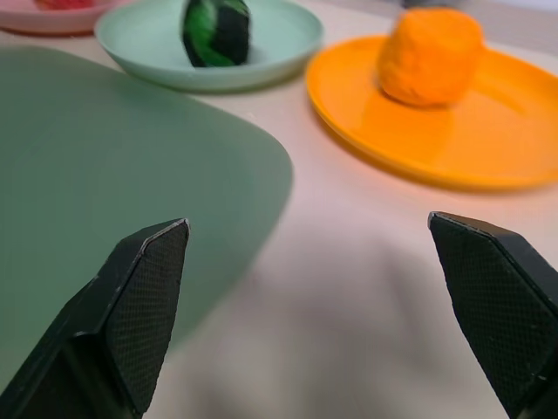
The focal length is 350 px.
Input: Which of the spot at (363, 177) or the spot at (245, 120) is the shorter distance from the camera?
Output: spot at (363, 177)
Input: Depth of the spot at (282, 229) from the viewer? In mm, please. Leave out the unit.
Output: 173
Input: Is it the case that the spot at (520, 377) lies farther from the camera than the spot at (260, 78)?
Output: No.
